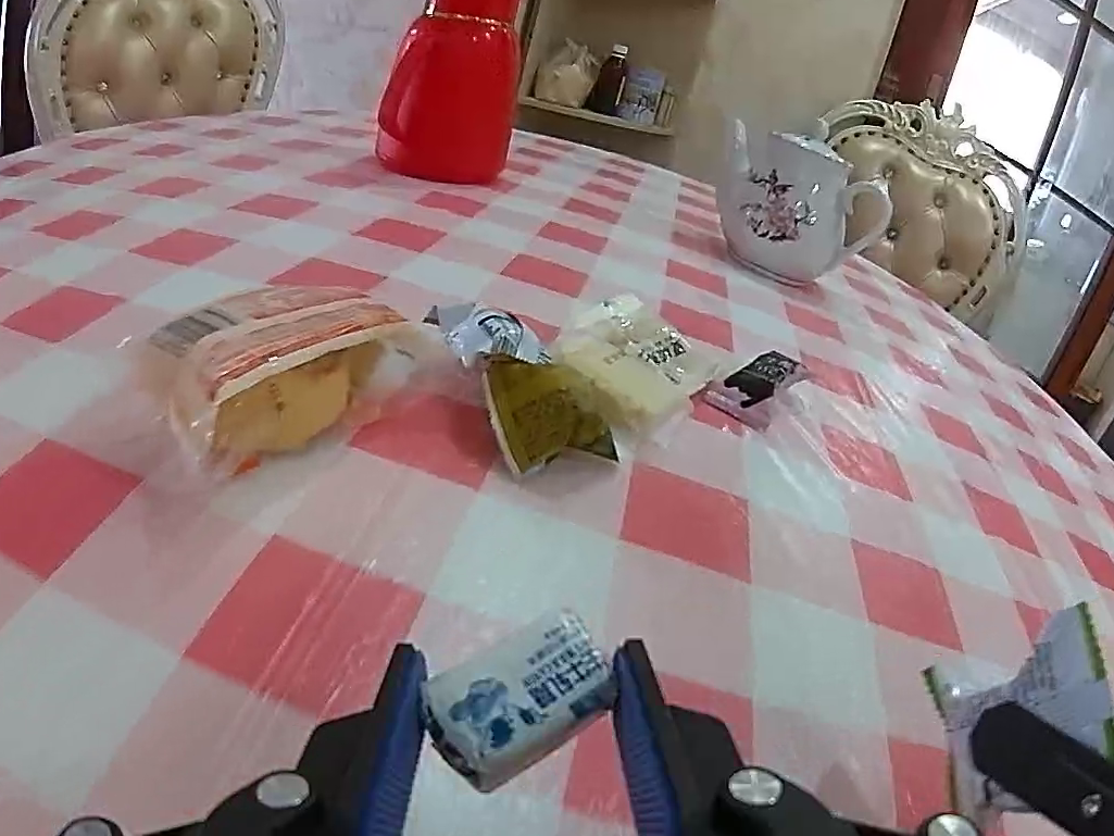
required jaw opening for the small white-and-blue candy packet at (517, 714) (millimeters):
22
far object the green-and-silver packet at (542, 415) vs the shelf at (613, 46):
shelf
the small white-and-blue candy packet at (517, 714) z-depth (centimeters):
11
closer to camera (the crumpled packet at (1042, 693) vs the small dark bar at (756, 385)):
crumpled packet
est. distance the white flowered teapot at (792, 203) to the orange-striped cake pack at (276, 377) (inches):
21
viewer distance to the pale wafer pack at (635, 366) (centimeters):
33
